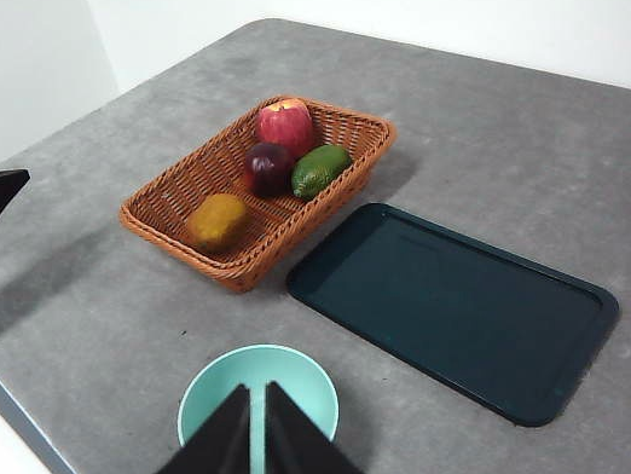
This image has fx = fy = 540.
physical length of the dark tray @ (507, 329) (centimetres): 26
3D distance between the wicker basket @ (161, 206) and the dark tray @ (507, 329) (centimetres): 38
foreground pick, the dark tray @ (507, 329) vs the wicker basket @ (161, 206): dark tray
